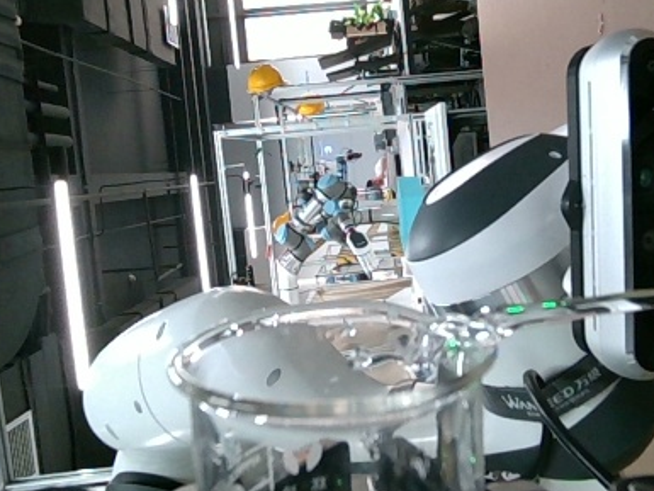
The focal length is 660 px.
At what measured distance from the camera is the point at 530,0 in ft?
3.18

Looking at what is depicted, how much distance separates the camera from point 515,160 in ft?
0.81

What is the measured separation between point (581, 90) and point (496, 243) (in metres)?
0.08

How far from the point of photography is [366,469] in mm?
103

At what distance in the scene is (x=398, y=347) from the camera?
12.6 centimetres

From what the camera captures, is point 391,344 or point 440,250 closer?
point 391,344

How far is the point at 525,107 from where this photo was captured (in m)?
1.08

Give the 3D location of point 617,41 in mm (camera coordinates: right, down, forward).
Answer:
(80, -56, 169)

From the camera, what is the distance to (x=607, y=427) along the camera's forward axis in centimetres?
28.8

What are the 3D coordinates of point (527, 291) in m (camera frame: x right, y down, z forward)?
(0.078, 0.018, 0.250)

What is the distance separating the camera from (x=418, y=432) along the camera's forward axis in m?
0.10

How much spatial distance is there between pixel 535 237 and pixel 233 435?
16.6 centimetres

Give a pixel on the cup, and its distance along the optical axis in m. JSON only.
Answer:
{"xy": [330, 466], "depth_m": 0.103}

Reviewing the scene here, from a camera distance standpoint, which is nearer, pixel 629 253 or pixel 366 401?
pixel 366 401

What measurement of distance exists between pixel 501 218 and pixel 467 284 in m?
0.03

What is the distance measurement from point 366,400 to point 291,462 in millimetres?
15

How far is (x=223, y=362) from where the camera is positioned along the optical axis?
0.12 m

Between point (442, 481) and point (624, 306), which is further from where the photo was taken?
point (624, 306)
